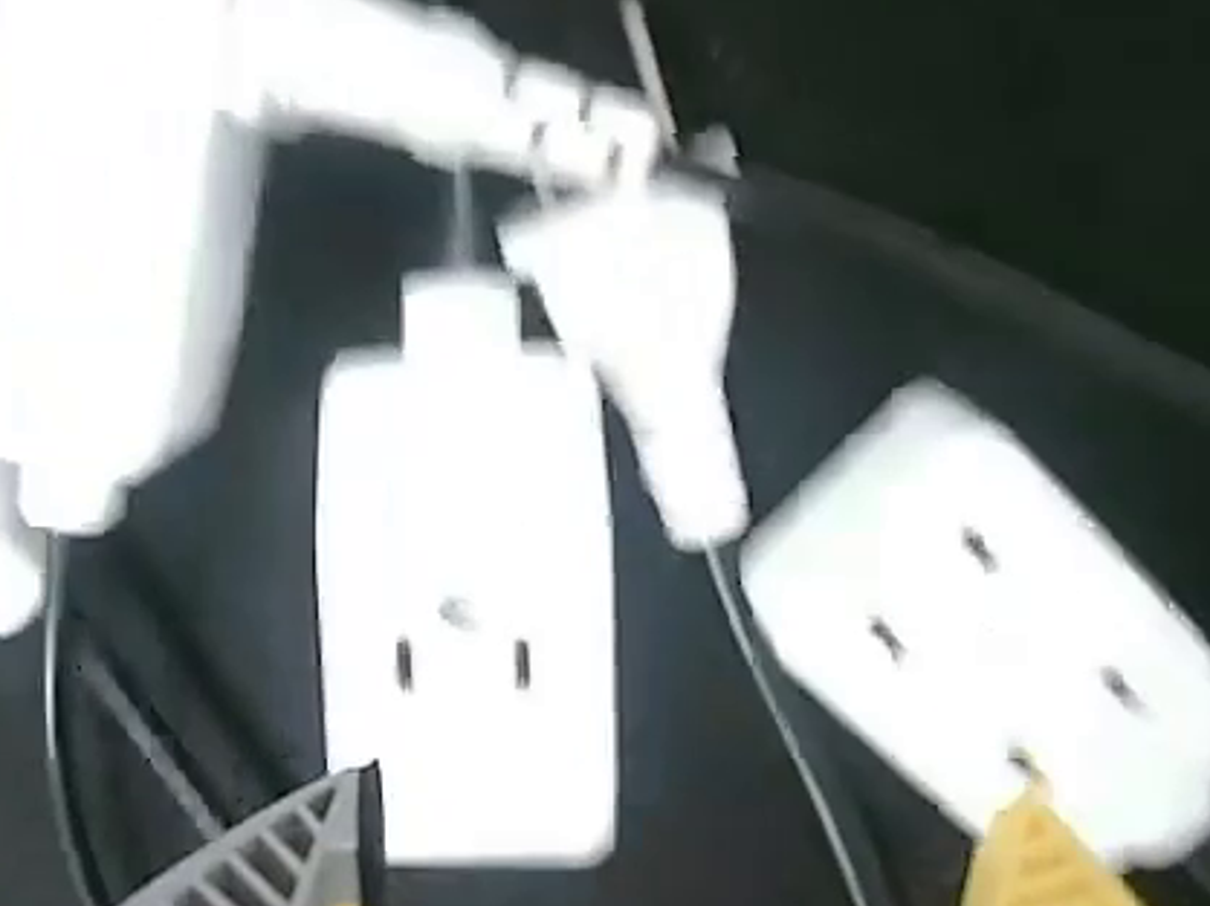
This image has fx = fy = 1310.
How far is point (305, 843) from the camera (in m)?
0.12
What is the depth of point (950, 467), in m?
0.12
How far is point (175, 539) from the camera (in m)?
0.15
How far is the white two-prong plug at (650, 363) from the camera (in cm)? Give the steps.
Actual span ≈ 3.9 cm
Edges: (602, 188), (703, 551)
Span in pixels = sqrt((703 - 602)^2 + (551 - 188)^2) = 377 px
Distance = focal length * actual span / span in pixels = 1310 * 3.9 / 377 = 13.6 cm
